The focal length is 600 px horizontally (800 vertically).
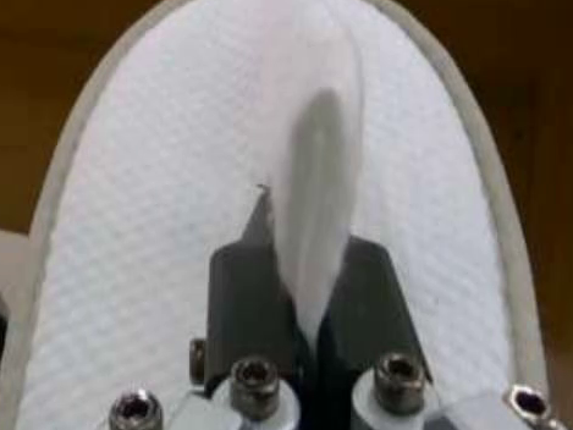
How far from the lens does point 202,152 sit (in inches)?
6.61

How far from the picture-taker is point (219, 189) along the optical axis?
0.530ft

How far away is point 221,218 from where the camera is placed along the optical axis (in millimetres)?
158

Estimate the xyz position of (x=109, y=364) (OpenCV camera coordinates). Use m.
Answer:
(-0.044, 0.028, 0.142)

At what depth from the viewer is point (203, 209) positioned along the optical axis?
160mm

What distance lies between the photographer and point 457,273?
0.529 feet

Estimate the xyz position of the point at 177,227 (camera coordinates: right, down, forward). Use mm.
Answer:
(-30, 3, 159)

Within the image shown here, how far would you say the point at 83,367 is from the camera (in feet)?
0.469

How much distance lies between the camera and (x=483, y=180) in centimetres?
17.6

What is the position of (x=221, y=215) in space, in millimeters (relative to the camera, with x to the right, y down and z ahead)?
(-18, 0, 158)

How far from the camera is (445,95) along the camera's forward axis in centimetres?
18.5

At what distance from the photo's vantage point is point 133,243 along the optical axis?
0.520 feet
